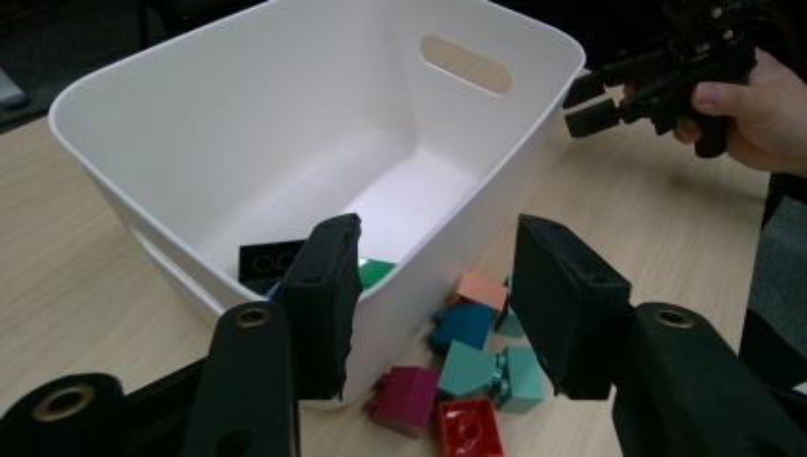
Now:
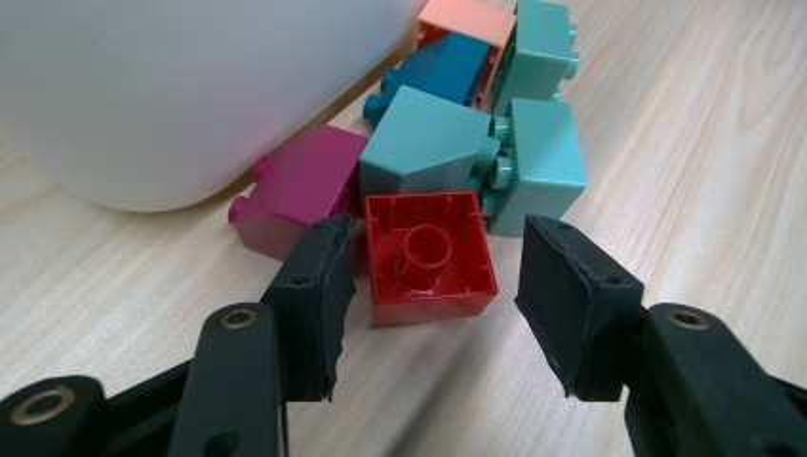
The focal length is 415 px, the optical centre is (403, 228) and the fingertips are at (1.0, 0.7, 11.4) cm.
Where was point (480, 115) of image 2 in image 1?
[492, 357]
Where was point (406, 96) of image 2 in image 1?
[456, 348]
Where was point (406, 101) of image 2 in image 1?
[457, 352]
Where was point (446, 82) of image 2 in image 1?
[474, 337]
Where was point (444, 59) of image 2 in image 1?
[472, 320]
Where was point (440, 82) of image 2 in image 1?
[472, 337]
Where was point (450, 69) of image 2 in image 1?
[475, 326]
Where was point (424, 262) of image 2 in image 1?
[469, 438]
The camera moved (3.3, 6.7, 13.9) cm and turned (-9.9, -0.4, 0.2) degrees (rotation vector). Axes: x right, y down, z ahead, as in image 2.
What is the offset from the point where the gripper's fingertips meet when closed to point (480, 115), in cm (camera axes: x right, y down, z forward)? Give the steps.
Same point in image 1: (492, 357)
Lens distortion: small
With the camera's turn undone = (492, 357) rotated by (9.9, 0.4, -0.2) degrees = (492, 281)
Disparity in y = 281 - 115 = 166 px
Pixels from centre = 281 - 228 = 53 px
Depth = (focal length * move down - pixels from centre * move ahead) / disparity = (415 * 6.7 - 53 * 13.9) / 166 = (2780.5 - 736.7) / 166 = 2043.8 / 166 = 12.3 cm
Right of the camera = (x - centre x) * depth / focal length = (480 - 403) * 12.3 / 415 = 2.3 cm
Down from the camera = (y - centre y) * depth / focal length = (115 - 228) * 12.3 / 415 = -3.3 cm
From the fingertips = (right, down, depth) - fingertips = (2.3, -3.3, 12.3) - (1.0, 0.7, 11.4) = (1.3, -4.0, 0.9) cm
Between the fingers? no
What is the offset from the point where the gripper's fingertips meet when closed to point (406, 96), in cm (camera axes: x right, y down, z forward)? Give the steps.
Same point in image 1: (456, 348)
Lens distortion: small
With the camera's turn undone = (456, 348) rotated by (9.9, 0.4, -0.2) degrees = (457, 273)
Disparity in y = 273 - 96 = 177 px
Pixels from centre = 273 - 228 = 45 px
Depth = (focal length * move down - pixels from centre * move ahead) / disparity = (415 * 6.7 - 45 * 13.9) / 177 = (2780.5 - 625.5) / 177 = 2155 / 177 = 12.2 cm
Right of the camera = (x - centre x) * depth / focal length = (406 - 403) * 12.2 / 415 = 0.1 cm
Down from the camera = (y - centre y) * depth / focal length = (96 - 228) * 12.2 / 415 = -3.9 cm
From the fingertips = (right, down, depth) - fingertips = (0.1, -3.9, 12.2) - (1.0, 0.7, 11.4) = (-0.9, -4.6, 0.8) cm
Between the fingers? no
